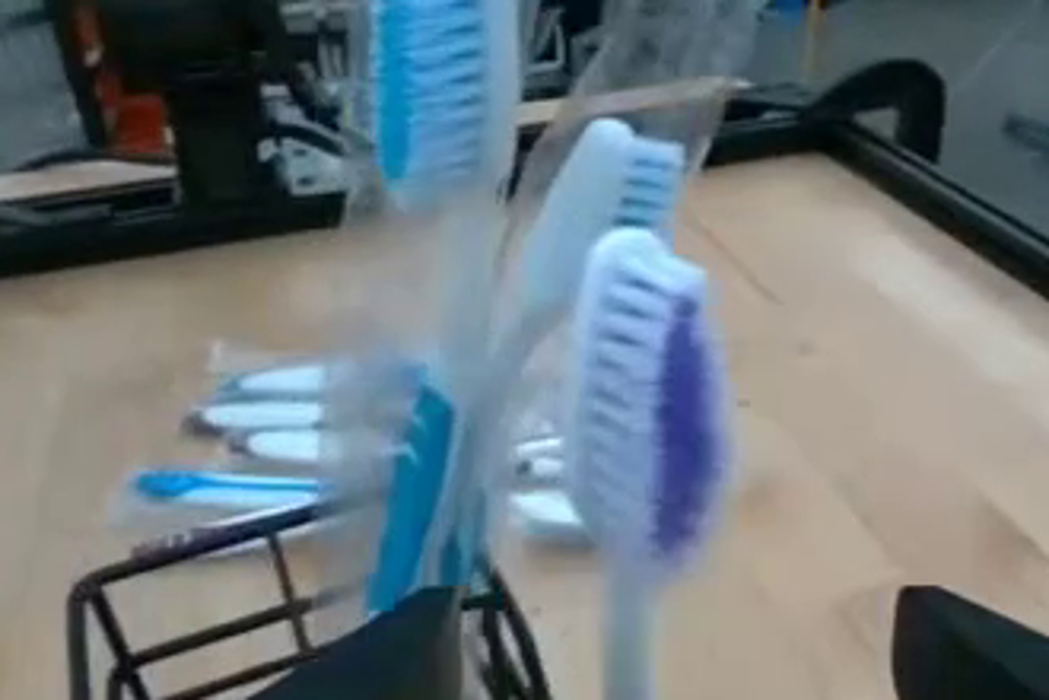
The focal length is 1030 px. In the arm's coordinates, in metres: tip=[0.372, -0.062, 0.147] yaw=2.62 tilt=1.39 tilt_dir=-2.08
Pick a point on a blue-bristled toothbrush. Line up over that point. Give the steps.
Blue-bristled toothbrush: at (449, 36)
Going straight down, the gripper lands: below the picture
Gap right in the picture ≈ -0.021 m
Gap up in the picture ≈ 0.039 m
Picture right, in the arm's axes = (cos(yaw), sin(yaw)) = (cos(2.62), sin(2.62)) = (-0.867, 0.498)
Picture up, in the arm's axes = (-sin(yaw), cos(yaw)) = (-0.498, -0.867)
Move = gap right · picture right + gap up · picture up = -0.021 · (-0.867, 0.498) + 0.039 · (-0.498, -0.867) = (-0.001, -0.044) m
Target = tip + move = (0.372, -0.062) + (-0.001, -0.044) = (0.371, -0.106) m
Distance to move = √((-0.001)² + (-0.044)²) = 0.044 m
Lined up before the move (within 0.02 m)? 0.044 ≥ 0.02, so no
